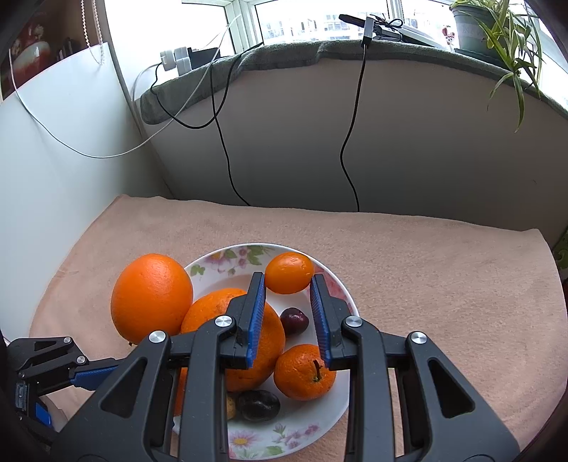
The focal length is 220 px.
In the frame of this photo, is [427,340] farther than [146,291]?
No

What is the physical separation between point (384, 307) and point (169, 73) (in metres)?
0.633

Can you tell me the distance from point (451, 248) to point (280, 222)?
198 mm

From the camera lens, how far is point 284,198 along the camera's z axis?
0.439 meters

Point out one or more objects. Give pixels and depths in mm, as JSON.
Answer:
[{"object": "small smooth tangerine", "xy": [289, 273], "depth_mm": 115}, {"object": "cherry", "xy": [295, 321], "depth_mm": 149}]

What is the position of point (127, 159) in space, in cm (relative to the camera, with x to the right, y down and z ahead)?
(-39.8, -16.3, 43.1)

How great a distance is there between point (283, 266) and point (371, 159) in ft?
0.919

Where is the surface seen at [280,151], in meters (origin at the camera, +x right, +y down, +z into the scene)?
(-0.007, -0.126, 0.368)

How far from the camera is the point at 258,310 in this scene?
0.295 feet

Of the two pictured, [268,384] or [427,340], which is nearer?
[427,340]

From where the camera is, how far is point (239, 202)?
0.494 m

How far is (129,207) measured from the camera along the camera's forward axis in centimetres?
36.8

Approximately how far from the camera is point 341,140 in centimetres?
32.0

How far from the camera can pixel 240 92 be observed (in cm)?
30.9

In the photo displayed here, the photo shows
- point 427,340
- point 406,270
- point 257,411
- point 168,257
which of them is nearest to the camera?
point 427,340

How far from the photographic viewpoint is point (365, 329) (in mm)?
72

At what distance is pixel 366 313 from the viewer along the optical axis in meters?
0.163

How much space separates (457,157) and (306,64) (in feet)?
0.918
